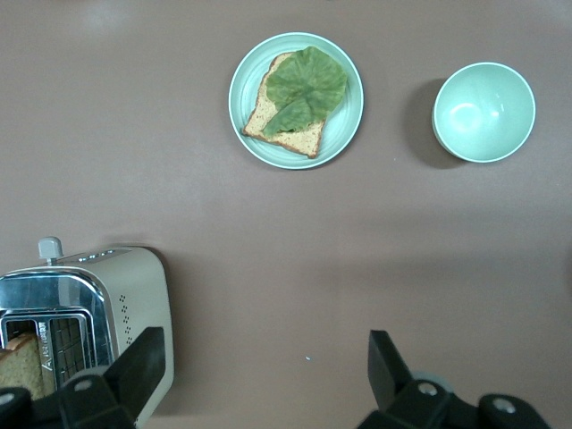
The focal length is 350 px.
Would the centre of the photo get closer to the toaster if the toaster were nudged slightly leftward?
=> no
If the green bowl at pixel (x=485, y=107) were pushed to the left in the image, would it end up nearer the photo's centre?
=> yes
